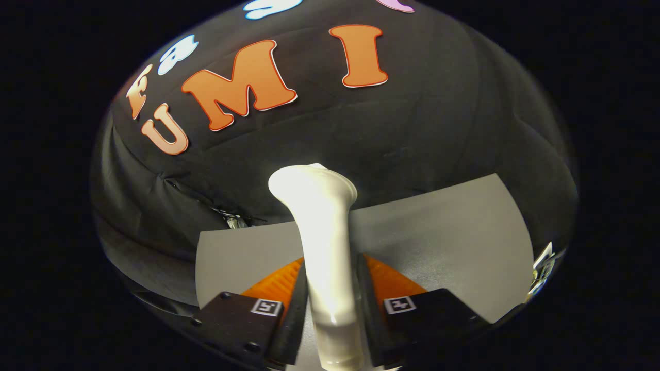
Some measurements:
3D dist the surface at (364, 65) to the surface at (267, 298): 671 millimetres
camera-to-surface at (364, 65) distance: 408 millimetres
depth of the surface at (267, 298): 74 millimetres
